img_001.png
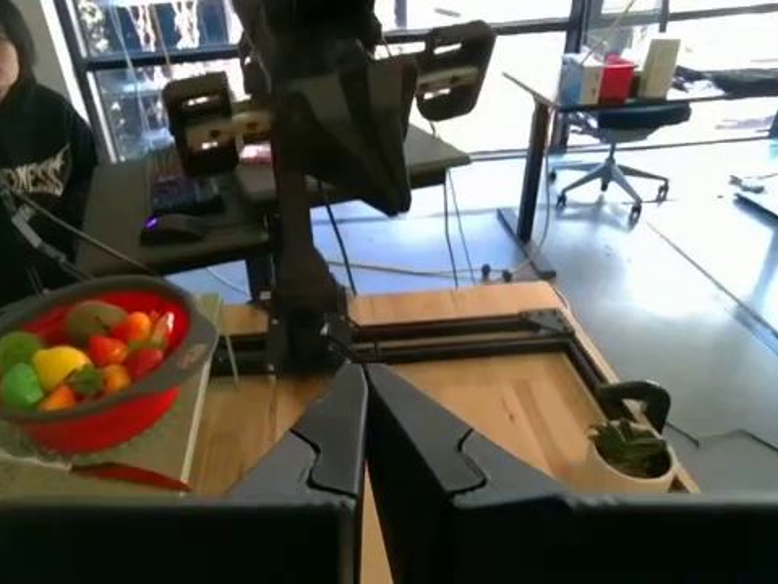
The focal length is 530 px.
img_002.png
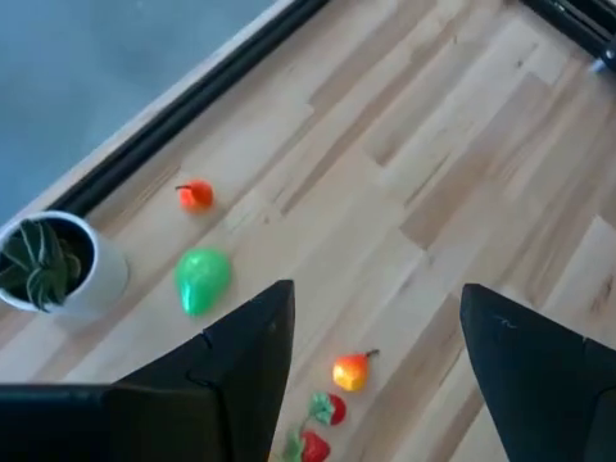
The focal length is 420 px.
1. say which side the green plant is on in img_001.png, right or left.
right
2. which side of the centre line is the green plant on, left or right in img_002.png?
left
